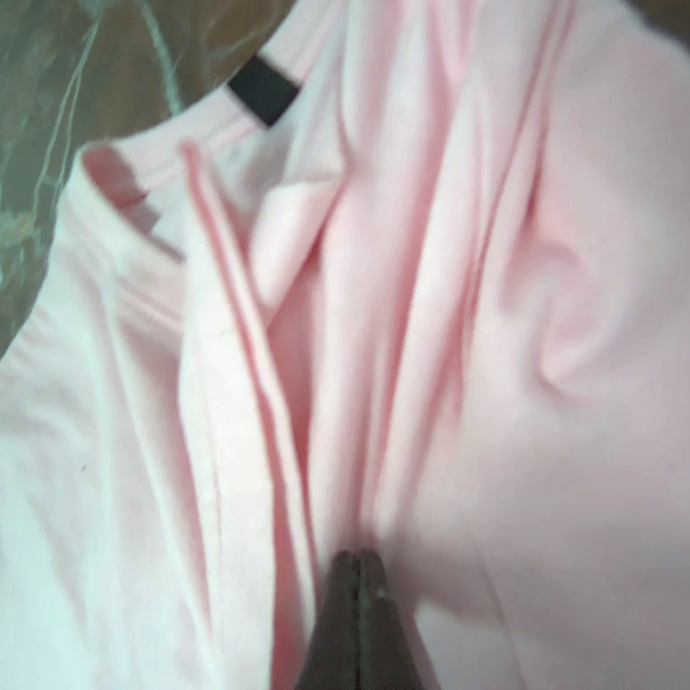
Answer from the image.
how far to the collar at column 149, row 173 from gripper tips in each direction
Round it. That's 3 inches to the left, 3 inches up and 4 inches forward.
